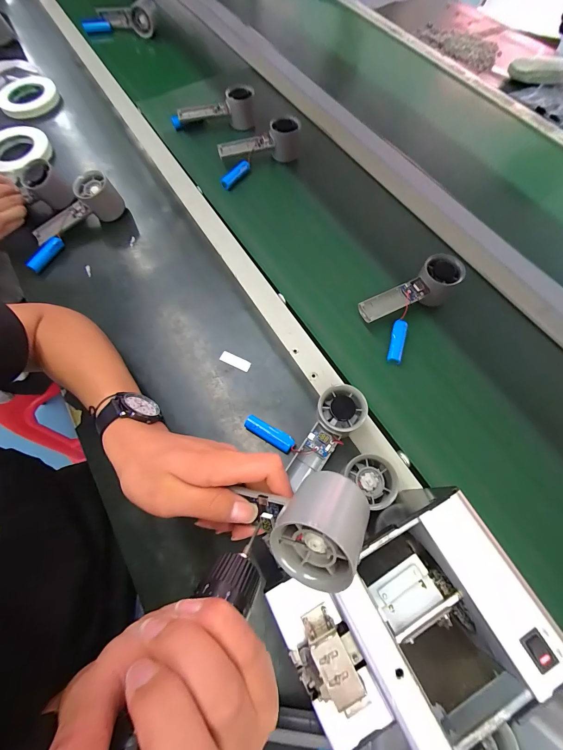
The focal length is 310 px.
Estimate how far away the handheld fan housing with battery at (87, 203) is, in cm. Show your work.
Edges: (26, 263), (122, 198)
Actual size: about 19.6 cm
Apparent size = sqrt((122 - 26)^2 + (263 - 198)^2) = 116 px
Depth = focal length * actual size / apparent size = 310 * 19.6 / 116 = 52.4 cm
